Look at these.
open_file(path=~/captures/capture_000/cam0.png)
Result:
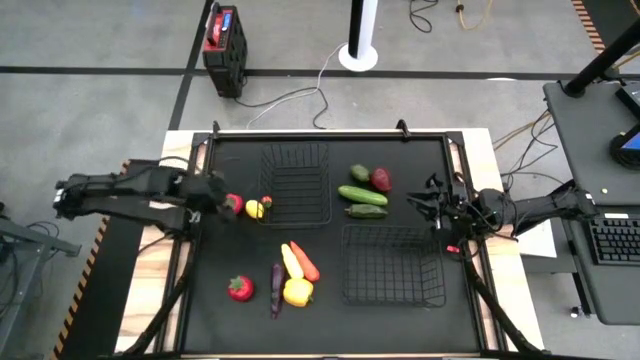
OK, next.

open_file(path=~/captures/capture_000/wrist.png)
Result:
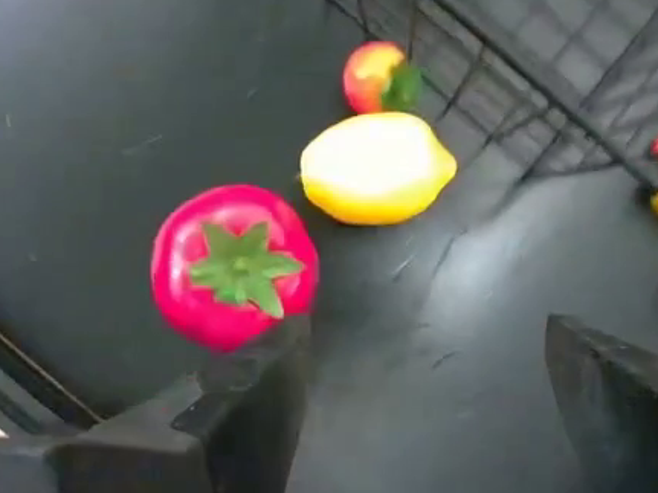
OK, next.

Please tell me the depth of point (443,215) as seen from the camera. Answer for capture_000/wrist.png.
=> 256 millimeters
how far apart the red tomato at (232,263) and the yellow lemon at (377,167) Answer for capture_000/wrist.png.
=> 72 millimeters
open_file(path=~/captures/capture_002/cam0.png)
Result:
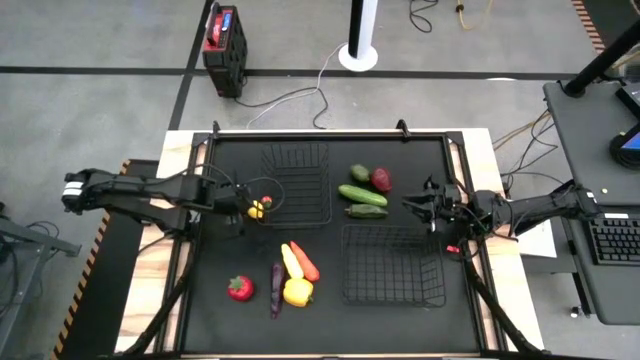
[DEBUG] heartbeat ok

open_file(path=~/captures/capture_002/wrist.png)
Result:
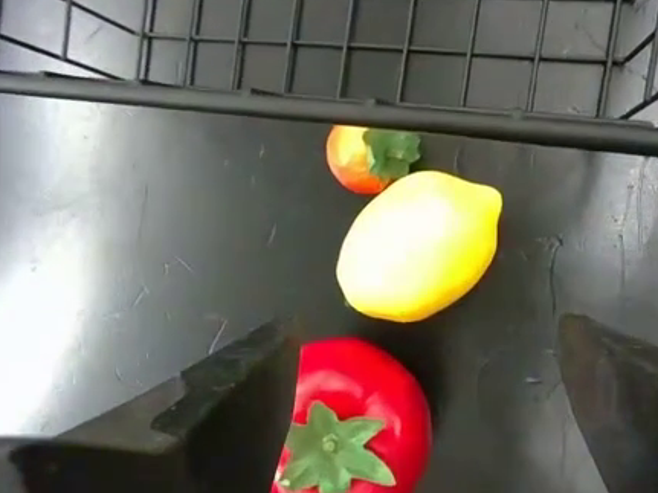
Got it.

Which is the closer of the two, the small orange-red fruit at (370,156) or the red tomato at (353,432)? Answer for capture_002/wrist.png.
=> The red tomato
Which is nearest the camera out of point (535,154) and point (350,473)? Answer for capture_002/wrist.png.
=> Point (350,473)
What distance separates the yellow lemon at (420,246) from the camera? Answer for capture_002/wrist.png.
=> 171 millimeters
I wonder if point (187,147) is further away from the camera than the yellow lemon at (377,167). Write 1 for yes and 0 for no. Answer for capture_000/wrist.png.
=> 1
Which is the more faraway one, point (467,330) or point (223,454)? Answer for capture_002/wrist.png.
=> Point (467,330)
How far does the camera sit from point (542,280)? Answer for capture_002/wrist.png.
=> 198 millimeters
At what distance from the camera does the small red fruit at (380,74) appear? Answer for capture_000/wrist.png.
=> 227 millimeters
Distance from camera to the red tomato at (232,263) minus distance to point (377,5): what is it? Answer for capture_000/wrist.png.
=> -68 millimeters
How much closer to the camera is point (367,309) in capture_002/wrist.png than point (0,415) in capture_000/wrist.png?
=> 54 millimeters
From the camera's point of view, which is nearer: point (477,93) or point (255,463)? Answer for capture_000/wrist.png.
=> Point (255,463)
